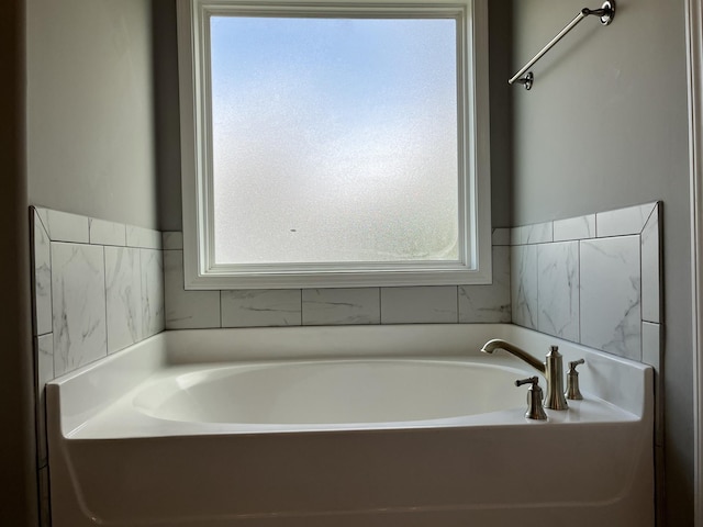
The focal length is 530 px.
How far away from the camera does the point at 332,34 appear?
2.33m

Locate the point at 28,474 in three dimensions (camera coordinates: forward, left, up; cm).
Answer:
(120, 73, -48)

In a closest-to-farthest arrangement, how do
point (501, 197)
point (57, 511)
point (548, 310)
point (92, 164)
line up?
point (57, 511) < point (92, 164) < point (548, 310) < point (501, 197)

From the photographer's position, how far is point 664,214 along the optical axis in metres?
1.26

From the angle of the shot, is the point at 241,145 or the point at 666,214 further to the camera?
the point at 241,145

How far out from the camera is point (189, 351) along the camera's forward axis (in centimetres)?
219

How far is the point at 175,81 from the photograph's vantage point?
7.19 feet

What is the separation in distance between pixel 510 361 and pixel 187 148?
1570mm

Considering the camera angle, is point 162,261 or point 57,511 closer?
point 57,511

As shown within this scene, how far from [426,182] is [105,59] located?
4.39 feet

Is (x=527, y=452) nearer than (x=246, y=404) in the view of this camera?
Yes

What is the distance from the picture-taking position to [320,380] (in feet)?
6.95

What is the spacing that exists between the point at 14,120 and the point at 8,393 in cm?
60

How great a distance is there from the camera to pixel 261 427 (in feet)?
4.23

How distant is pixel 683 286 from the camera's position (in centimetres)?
120

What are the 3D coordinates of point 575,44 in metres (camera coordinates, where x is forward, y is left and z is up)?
(1.66, -0.70, 0.69)

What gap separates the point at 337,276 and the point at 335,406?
54cm

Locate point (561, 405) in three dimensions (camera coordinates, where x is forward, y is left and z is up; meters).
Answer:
(1.41, -0.56, -0.38)

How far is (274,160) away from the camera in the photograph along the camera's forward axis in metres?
2.32

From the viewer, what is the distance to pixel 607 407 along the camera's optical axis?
4.61 ft

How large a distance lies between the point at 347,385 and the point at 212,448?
95cm

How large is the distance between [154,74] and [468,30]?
1.34 m

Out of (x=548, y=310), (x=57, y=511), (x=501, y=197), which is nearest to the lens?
(x=57, y=511)
